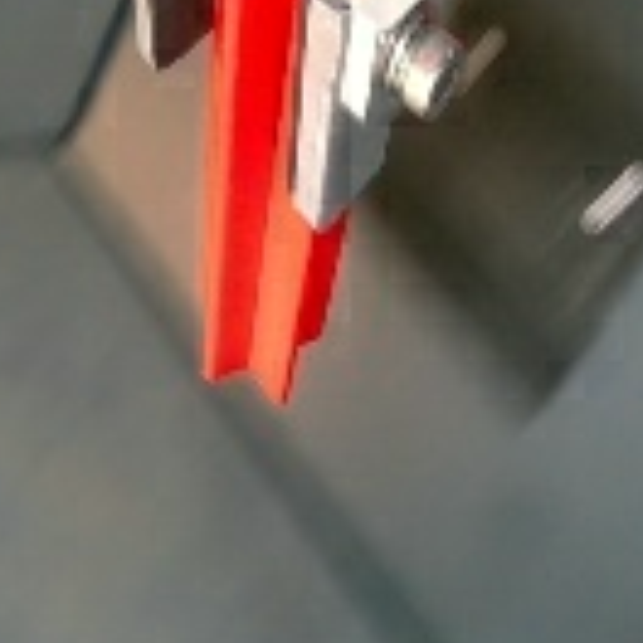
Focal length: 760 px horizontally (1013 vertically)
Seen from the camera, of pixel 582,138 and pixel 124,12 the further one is pixel 124,12.
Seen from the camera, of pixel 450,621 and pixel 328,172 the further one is pixel 450,621.
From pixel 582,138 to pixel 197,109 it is 20.9 cm.
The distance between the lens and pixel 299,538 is 42.2 cm.
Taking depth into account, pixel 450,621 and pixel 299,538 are 8.3 cm apart.
